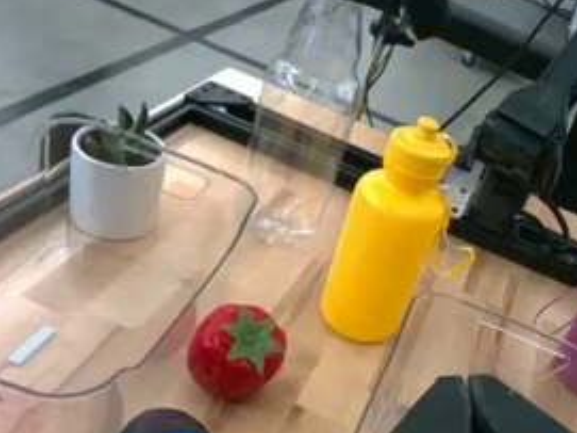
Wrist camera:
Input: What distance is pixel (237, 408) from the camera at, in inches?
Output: Around 19.6 inches.
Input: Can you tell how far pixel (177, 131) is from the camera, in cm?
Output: Around 81.0 centimetres.
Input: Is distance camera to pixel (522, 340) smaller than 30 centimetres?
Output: No.
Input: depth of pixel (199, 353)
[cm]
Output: Around 48.0 centimetres.
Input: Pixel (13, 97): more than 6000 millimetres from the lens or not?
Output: No.
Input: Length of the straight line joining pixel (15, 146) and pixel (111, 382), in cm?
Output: Around 212.0 centimetres.
